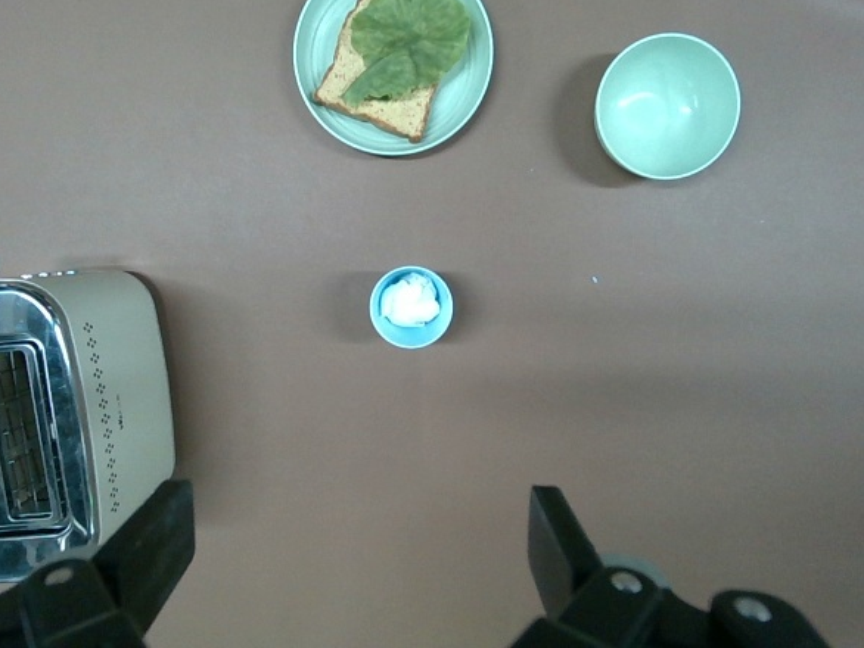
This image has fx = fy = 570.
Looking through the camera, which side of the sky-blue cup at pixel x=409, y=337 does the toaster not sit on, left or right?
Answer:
right
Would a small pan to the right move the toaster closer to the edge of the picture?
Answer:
yes
